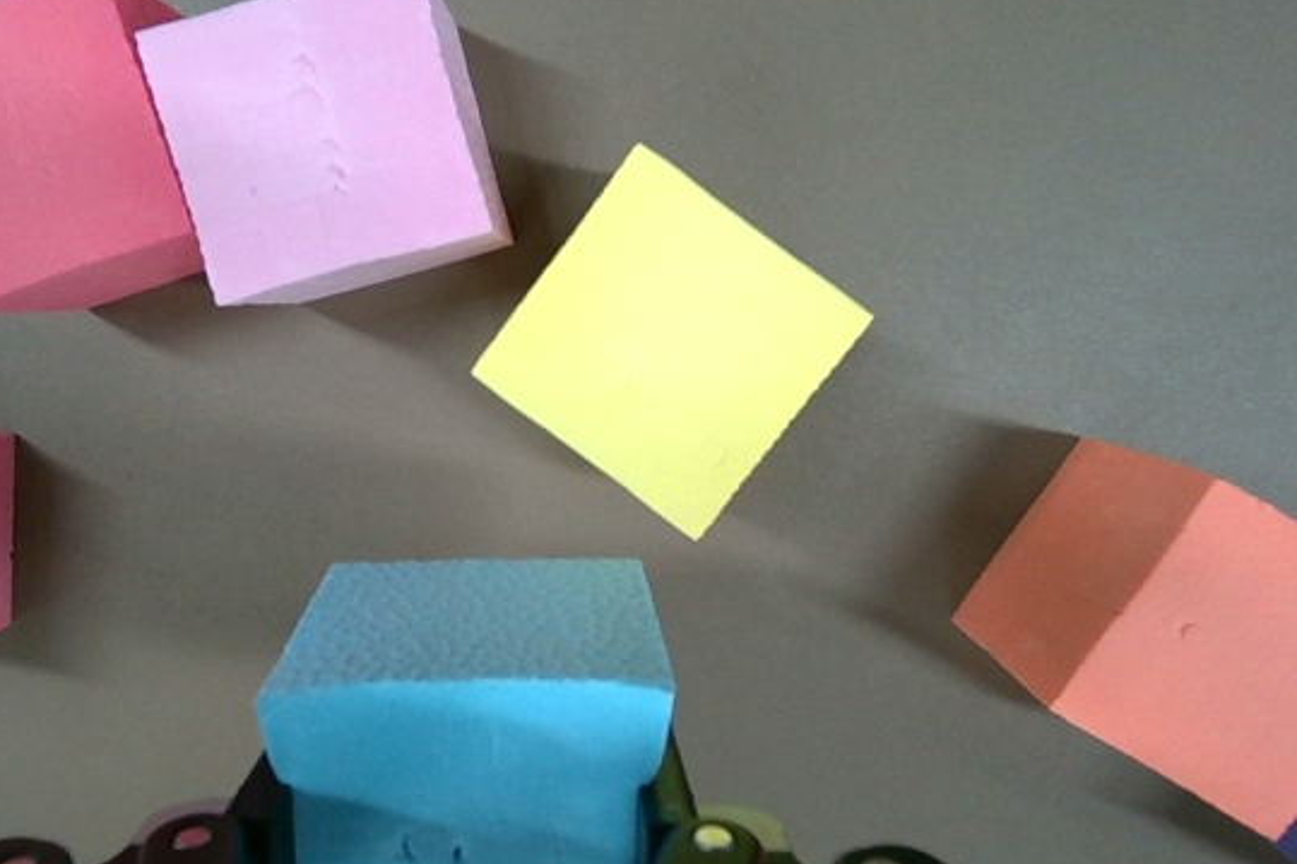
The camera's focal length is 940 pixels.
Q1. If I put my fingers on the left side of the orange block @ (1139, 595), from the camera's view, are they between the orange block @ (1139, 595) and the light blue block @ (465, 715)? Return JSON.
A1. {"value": "yes"}

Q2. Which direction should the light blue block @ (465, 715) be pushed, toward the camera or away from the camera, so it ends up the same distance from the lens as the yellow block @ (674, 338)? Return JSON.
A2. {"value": "away from the camera"}

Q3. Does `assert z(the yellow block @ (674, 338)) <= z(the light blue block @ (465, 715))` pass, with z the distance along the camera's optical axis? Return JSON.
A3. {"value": "no"}

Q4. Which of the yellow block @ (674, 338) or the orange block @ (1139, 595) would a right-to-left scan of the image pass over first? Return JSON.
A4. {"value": "the orange block"}

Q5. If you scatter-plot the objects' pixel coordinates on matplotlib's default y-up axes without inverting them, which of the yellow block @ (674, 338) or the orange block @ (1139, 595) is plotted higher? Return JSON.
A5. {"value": "the orange block"}

